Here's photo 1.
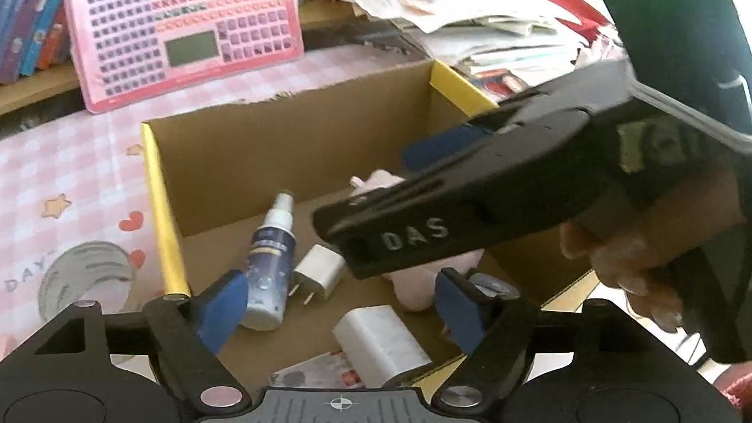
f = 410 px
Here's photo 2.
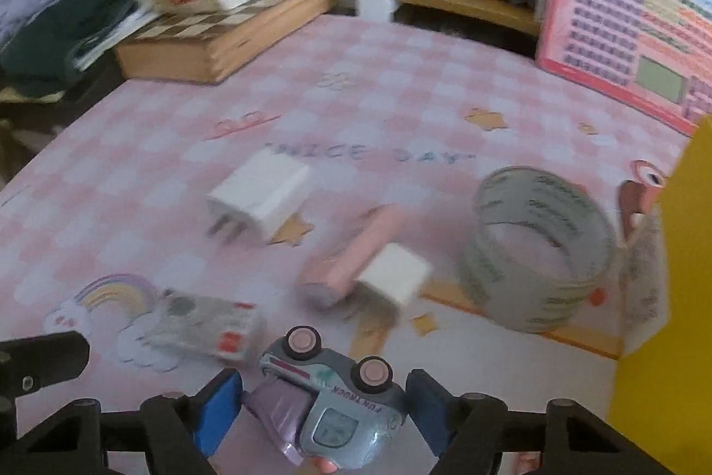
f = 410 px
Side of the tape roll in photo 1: left.
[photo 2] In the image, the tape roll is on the right.
